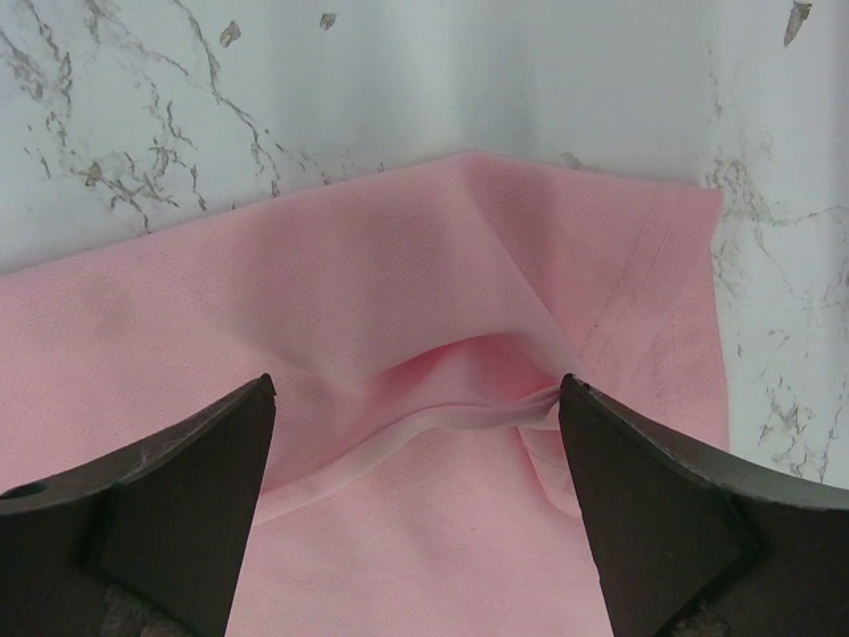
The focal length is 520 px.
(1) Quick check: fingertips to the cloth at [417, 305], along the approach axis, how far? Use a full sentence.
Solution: The forward distance from the fingertips along the approach axis to the cloth at [417, 305] is 0.9 in.
